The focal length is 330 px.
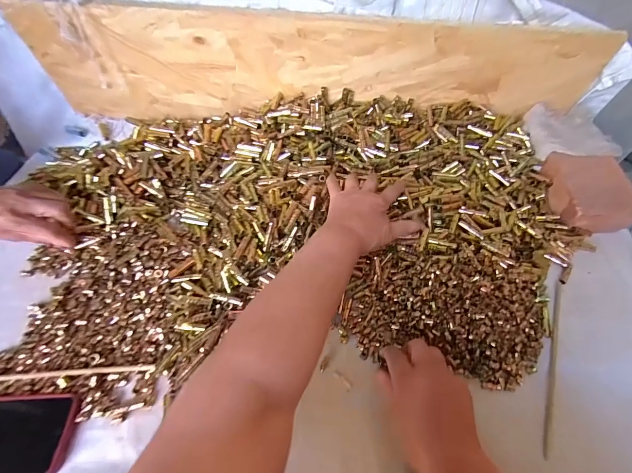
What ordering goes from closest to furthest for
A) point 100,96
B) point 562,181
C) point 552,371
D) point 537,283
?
1. point 552,371
2. point 537,283
3. point 562,181
4. point 100,96

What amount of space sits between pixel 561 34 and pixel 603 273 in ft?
1.172

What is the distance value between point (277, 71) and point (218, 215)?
0.248 m

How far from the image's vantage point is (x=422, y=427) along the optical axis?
30.8cm

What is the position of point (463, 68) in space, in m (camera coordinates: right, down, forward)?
(0.236, -0.270, 0.514)

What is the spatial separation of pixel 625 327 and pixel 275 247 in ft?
1.604

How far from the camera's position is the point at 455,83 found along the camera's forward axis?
0.539 metres

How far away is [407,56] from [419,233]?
0.276 m

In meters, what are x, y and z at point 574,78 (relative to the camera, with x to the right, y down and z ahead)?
(0.430, -0.262, 0.523)

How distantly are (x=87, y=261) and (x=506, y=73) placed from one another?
696mm

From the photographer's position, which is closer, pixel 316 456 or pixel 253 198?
pixel 316 456

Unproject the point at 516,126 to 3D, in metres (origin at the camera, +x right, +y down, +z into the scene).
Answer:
(0.339, -0.186, 0.538)

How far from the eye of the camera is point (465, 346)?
0.392m

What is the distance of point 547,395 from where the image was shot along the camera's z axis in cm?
37.7

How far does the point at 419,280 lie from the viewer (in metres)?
0.427

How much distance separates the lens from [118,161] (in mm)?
526

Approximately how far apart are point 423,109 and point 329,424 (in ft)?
1.666

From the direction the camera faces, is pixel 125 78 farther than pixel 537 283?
Yes

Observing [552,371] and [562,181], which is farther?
[562,181]

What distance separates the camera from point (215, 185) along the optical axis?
20.86 inches

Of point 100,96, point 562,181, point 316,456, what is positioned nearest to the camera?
point 316,456

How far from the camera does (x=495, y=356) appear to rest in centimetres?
39.0

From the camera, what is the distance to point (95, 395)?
1.240 ft
